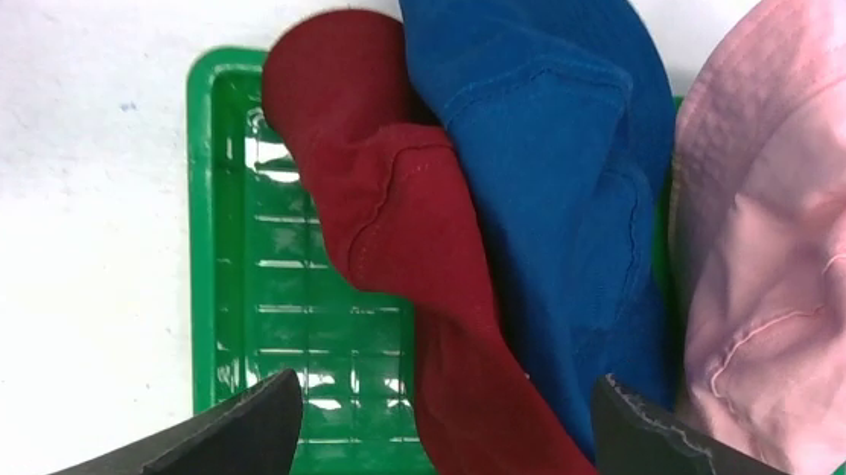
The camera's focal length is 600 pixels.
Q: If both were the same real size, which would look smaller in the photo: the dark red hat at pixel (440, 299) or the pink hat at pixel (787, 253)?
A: The pink hat
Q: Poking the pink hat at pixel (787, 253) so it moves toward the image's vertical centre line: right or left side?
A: Right
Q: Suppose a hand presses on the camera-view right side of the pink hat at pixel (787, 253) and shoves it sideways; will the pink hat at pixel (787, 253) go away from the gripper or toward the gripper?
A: Toward the gripper
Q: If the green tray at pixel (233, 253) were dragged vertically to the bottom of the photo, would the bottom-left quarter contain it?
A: Yes
